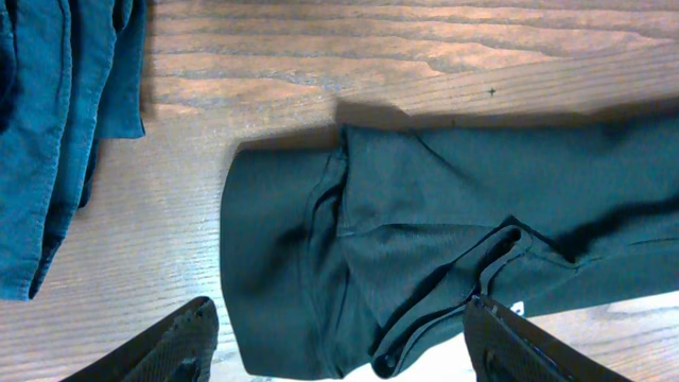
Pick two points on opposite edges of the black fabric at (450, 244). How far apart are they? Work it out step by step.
True span ~ 15.8 cm
Edges: (447, 129), (454, 334)
Span in pixels = sqrt((454 - 447)**2 + (334 - 129)**2) = 205 px
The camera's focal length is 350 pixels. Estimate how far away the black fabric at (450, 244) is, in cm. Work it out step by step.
Depth = focal length * true span / span in pixels = 350 * 15.8 / 205 = 27.0 cm
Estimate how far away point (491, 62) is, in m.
0.257
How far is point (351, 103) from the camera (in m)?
0.247
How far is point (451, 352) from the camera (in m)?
0.293
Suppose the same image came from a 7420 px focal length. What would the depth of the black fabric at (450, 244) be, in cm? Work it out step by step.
Depth = focal length * true span / span in pixels = 7420 * 15.8 / 205 = 571.9 cm
